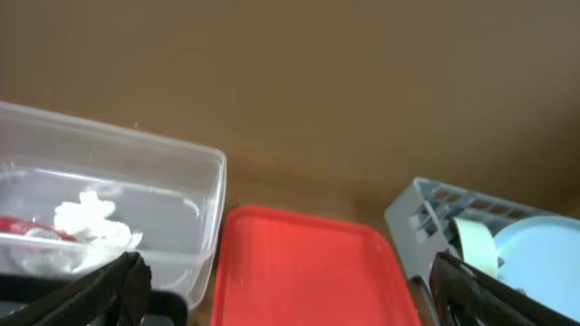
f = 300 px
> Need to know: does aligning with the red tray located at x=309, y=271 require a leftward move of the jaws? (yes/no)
No
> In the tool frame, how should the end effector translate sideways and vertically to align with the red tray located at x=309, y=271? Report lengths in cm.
2.9 centimeters right, then 27.0 centimeters down
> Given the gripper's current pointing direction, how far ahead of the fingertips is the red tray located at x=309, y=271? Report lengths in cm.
About 25.8 centimeters
